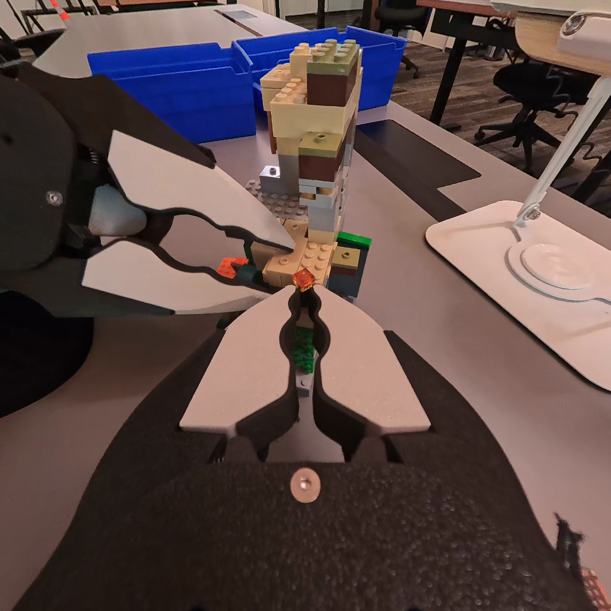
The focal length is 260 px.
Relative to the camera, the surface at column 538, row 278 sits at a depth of 254mm.
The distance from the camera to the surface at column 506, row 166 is 406mm.
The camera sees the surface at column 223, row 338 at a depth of 91mm.
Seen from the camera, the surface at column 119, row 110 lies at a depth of 105mm.
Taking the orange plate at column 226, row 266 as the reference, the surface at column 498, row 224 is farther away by 56mm.
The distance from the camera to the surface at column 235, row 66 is 549mm.
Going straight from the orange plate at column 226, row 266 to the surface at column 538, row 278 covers 311mm.
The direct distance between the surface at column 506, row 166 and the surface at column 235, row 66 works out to 570mm.
